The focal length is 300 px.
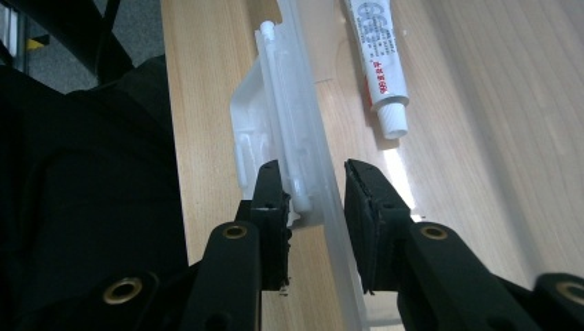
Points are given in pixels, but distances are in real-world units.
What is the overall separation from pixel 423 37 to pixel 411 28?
0.035ft

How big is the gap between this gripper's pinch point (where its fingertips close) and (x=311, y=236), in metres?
0.069

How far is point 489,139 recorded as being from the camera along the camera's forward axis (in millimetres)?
172

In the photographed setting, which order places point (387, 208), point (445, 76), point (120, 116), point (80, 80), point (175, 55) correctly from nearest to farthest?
point (387, 208) < point (445, 76) < point (175, 55) < point (120, 116) < point (80, 80)

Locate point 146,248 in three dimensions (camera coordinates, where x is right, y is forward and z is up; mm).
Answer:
(-100, 205, -58)

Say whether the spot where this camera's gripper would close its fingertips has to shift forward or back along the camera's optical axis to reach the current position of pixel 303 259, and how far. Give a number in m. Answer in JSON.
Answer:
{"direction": "forward", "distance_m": 0.057}

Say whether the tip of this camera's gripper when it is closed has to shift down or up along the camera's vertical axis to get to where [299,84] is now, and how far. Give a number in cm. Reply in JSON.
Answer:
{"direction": "up", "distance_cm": 2.8}

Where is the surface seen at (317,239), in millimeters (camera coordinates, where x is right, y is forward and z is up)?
(15, 171, -42)

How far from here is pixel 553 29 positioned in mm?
183

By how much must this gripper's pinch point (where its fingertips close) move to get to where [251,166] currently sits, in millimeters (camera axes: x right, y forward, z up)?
(-26, 13, 6)

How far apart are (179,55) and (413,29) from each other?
0.533ft

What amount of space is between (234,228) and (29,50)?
4.232 feet

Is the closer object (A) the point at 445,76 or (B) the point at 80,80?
(A) the point at 445,76

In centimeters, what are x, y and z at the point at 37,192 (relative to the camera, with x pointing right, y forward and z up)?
(-16.6, 19.5, -1.8)

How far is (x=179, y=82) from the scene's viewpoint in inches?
8.24

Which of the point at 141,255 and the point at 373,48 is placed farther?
the point at 141,255

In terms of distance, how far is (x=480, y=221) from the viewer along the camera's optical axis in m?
0.162

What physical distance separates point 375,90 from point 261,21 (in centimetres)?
10.4

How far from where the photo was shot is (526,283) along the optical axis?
0.498 ft

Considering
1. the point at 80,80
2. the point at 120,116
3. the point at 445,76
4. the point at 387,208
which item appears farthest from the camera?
the point at 80,80

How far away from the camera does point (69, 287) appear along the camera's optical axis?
179mm

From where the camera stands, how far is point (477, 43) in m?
0.187

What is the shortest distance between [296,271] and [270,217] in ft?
0.349

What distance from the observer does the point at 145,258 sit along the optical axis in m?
0.203

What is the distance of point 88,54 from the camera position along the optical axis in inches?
15.59

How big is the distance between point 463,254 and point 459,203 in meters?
0.121

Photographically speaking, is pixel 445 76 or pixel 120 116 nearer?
pixel 445 76
